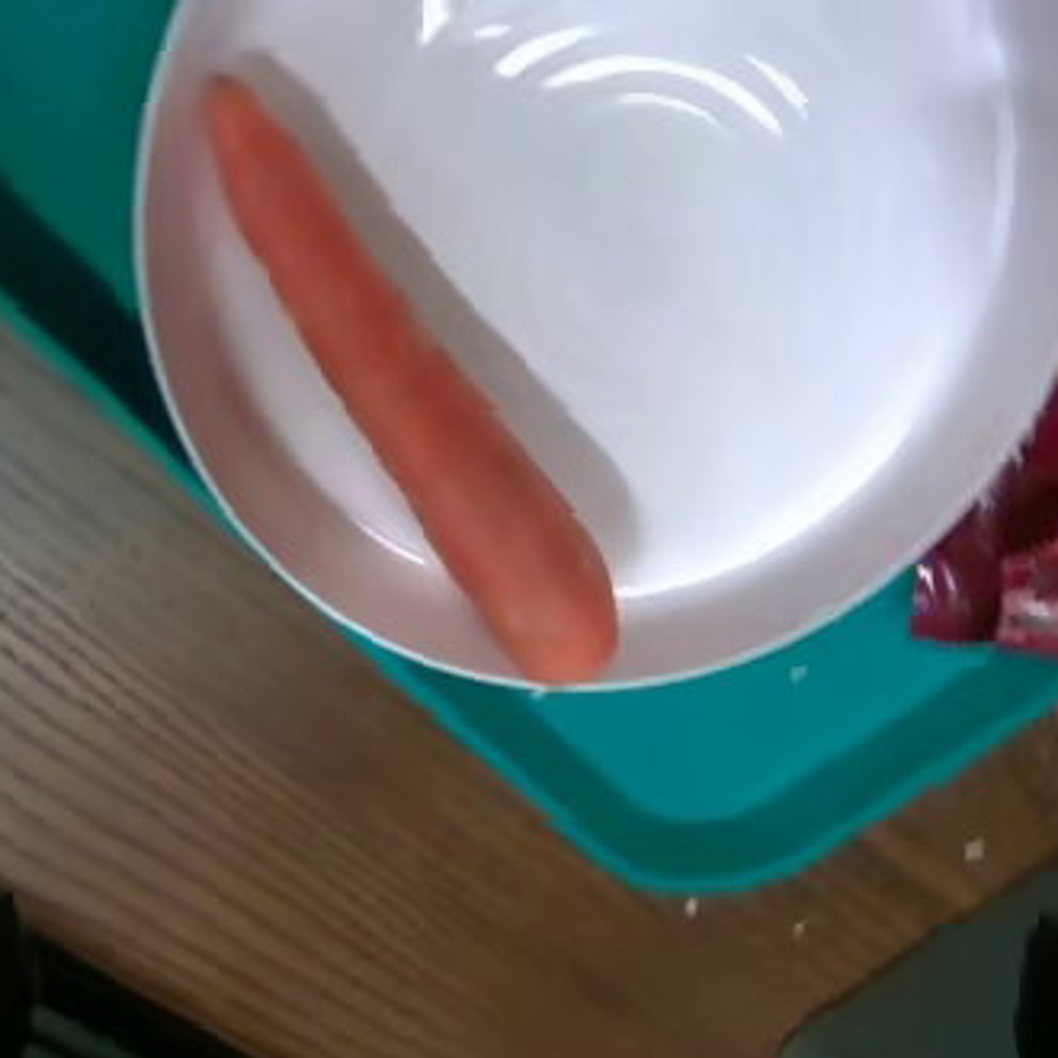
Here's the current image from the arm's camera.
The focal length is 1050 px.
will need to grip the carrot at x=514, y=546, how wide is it Around 2.1 centimetres, I'd say.
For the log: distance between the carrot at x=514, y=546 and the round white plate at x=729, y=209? ~8.1 centimetres
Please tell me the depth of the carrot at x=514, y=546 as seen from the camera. That's 20.6 centimetres.
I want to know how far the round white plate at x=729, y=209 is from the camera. About 21.1 centimetres from the camera.
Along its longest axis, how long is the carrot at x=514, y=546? That's around 12.9 centimetres.
